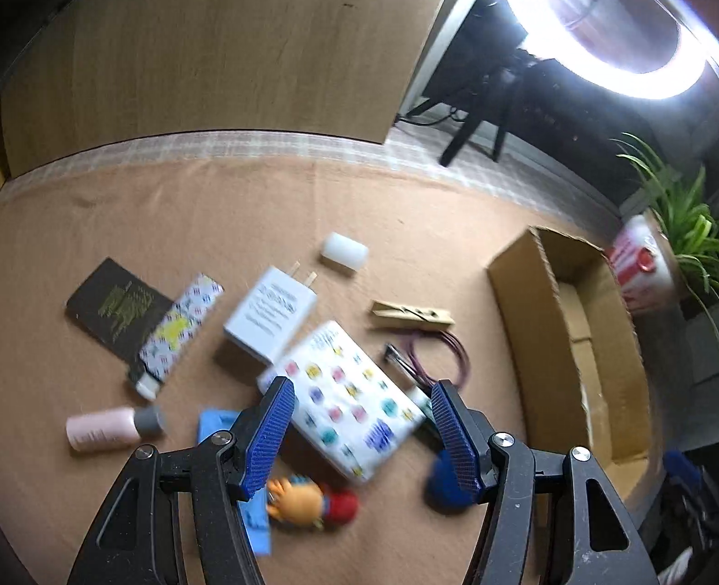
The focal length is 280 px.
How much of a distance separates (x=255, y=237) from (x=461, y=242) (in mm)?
179

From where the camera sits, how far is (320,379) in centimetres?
13.1

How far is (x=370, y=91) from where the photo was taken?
0.775 feet

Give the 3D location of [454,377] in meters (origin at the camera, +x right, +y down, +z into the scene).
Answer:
(0.067, 0.059, 0.184)

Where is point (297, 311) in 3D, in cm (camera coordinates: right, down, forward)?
(-3.3, 1.0, 15.0)

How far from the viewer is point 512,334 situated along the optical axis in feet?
0.70

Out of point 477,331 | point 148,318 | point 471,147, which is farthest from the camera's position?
point 471,147

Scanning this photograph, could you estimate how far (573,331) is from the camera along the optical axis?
0.24 m

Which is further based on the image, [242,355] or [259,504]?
[242,355]

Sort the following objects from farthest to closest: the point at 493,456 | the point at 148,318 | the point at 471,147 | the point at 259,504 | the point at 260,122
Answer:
the point at 471,147 → the point at 260,122 → the point at 148,318 → the point at 259,504 → the point at 493,456

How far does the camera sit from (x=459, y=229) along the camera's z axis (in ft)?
0.84

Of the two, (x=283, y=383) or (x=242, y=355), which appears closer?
(x=283, y=383)

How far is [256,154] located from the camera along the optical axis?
0.755 feet

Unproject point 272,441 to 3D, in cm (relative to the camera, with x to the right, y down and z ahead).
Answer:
(-3.0, 5.0, 8.3)

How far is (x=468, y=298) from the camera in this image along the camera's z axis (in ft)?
0.72

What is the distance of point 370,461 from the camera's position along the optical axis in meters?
0.12

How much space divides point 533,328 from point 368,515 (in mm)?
179

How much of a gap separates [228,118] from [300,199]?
0.446ft

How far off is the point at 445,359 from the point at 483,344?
41 millimetres

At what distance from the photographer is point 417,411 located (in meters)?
0.14

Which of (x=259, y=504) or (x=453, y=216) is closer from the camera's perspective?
(x=259, y=504)

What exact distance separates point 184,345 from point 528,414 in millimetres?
254

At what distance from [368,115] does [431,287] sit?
197 millimetres
